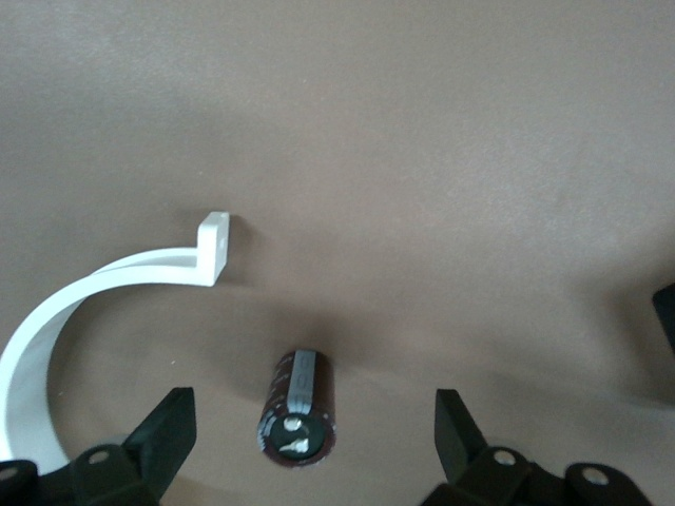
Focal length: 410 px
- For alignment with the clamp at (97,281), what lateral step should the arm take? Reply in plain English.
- My estimate is 8.5 cm left.
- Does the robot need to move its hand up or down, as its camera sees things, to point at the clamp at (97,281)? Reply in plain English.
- I'd say up.
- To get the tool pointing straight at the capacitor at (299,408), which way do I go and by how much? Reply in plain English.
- Move the gripper 0.5 cm left and 0.8 cm up.
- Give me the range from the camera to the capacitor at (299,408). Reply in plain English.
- That's 14.9 cm.
